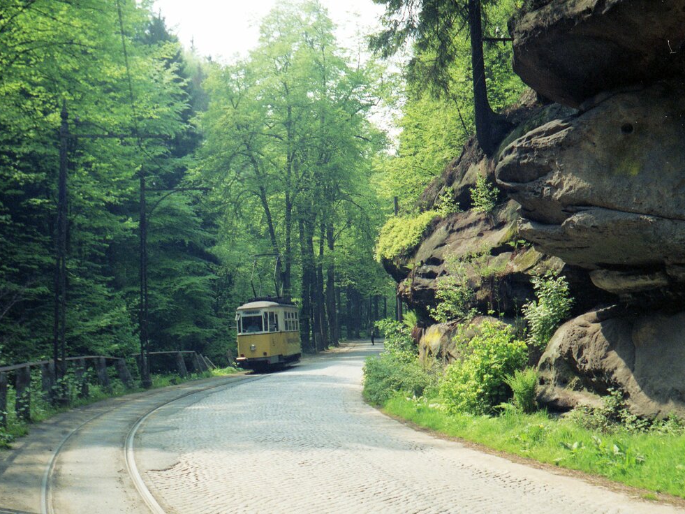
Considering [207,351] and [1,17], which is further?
[207,351]

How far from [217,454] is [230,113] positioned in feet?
106

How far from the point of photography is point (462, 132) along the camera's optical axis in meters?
21.8

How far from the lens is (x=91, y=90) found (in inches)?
938

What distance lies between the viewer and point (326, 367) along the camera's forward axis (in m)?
31.5

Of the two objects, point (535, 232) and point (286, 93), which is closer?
point (535, 232)

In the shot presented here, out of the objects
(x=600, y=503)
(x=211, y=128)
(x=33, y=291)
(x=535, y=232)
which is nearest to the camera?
(x=600, y=503)

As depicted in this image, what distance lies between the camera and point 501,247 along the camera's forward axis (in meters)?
14.9

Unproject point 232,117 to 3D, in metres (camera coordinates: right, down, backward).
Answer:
(-6.40, -8.15, -40.56)

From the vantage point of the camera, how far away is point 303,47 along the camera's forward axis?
42.7 meters

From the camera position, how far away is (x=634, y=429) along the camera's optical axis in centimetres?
911

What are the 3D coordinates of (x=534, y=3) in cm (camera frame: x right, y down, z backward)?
(290, -382, -1039)

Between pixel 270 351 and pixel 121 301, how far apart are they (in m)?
8.04

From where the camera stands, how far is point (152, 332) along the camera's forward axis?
33512mm

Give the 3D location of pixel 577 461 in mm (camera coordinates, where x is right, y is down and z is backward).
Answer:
(3023, 2632, -8831)

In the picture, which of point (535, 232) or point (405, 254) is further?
point (405, 254)

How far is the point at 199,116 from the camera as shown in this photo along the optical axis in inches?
1704

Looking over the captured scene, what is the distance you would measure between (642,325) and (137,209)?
2634 cm

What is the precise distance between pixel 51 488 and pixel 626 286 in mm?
8197

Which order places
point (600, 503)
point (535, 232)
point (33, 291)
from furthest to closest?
point (33, 291), point (535, 232), point (600, 503)

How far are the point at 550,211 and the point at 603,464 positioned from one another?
3795mm

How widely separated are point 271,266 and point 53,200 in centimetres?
2629

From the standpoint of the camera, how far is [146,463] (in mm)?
10044
